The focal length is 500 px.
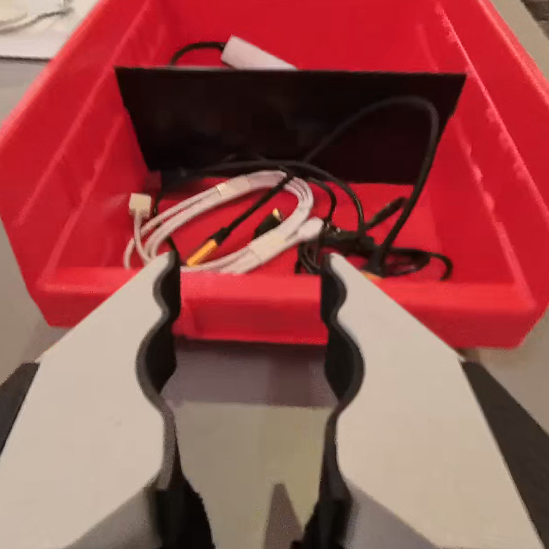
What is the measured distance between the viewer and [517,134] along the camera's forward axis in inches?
8.93

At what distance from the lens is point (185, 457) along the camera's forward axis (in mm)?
202

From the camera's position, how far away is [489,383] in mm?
88

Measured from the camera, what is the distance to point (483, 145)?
256 millimetres

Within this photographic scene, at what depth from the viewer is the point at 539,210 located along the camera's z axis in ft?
0.654
